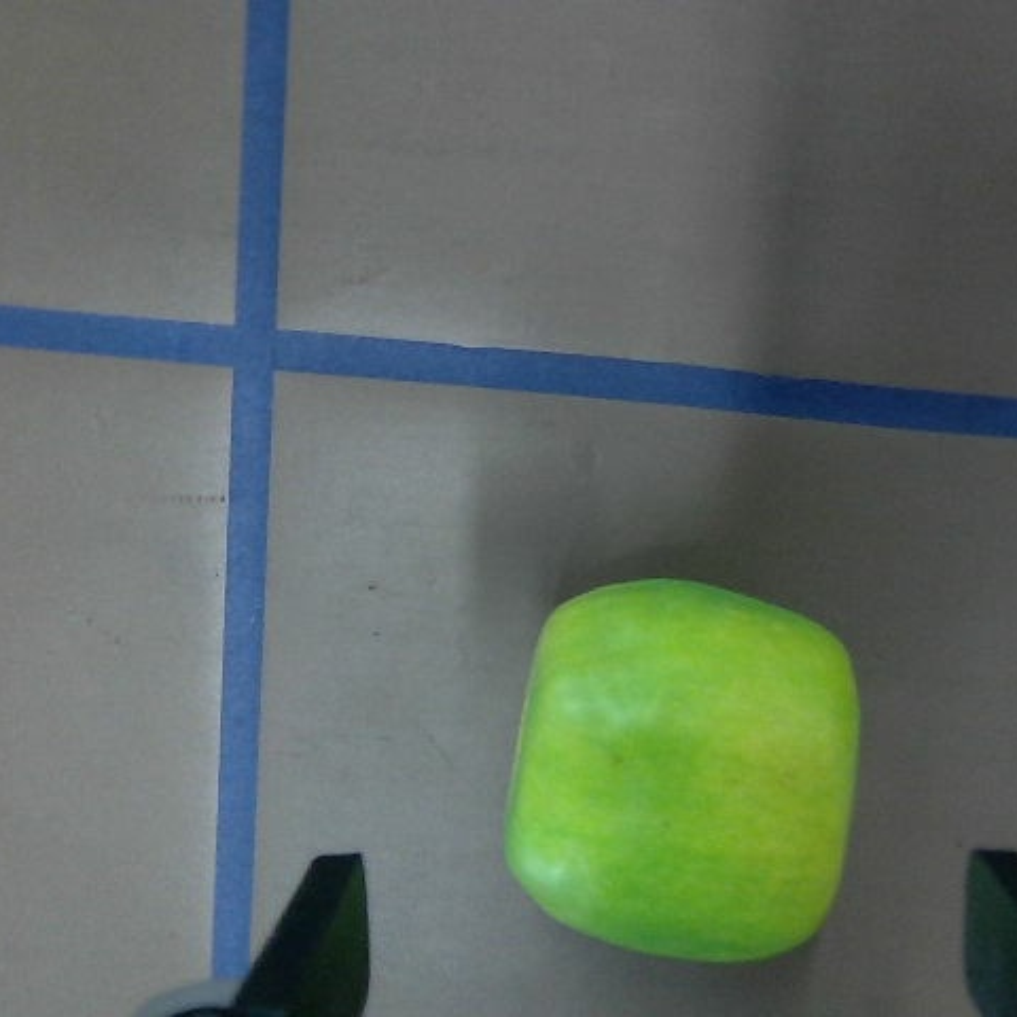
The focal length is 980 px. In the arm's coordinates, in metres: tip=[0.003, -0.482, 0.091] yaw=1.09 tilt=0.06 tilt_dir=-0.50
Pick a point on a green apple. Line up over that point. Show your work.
Green apple: at (681, 789)
Going straight down, the gripper lands at: (660, 793)
Offset right in the picture ≈ 0.004 m
Offset up in the picture ≈ 0.001 m
Picture right, in the arm's axes = (cos(yaw), sin(yaw)) = (cos(1.09), sin(1.09)) = (0.462, 0.887)
Picture up, in the arm's axes = (-sin(yaw), cos(yaw)) = (-0.887, 0.462)
Move = offset right * picture right + offset up * picture up = 0.004 * (0.462, 0.887) + 0.001 * (-0.887, 0.462) = (0.001, 0.004) m
Goal = tip + move = (0.003, -0.482) + (0.001, 0.004) = (0.004, -0.478) m
Distance to move = sqrt(0.001^2 + 0.004^2) = 0.004 m
Lined up already (within 0.02 m)? 0.004 < 0.02, so yes
